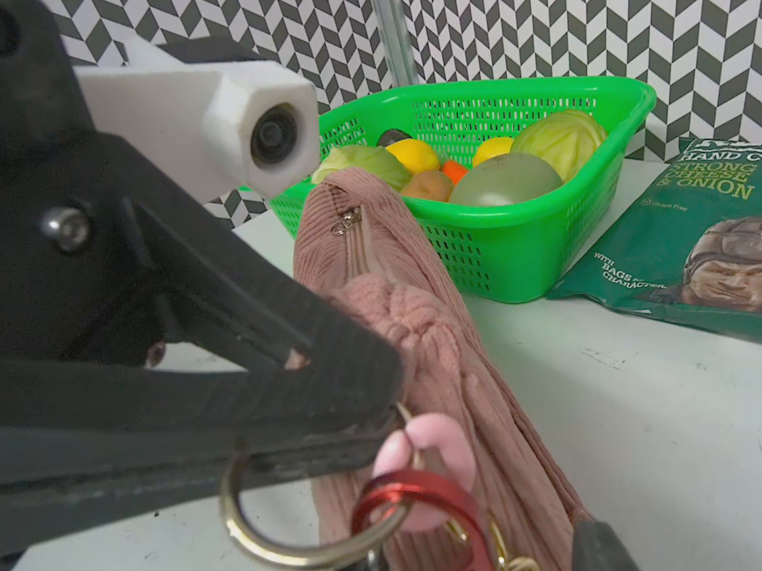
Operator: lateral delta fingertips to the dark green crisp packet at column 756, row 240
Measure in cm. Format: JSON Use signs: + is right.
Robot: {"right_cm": 19.9}
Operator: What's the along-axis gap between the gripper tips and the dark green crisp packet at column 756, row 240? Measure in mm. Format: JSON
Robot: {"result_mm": 219}
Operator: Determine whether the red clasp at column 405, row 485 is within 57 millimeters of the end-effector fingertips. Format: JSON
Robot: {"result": true}
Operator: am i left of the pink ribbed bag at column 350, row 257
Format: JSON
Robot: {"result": false}
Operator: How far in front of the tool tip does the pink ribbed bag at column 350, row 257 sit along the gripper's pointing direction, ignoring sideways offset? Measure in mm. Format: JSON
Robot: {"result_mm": 105}
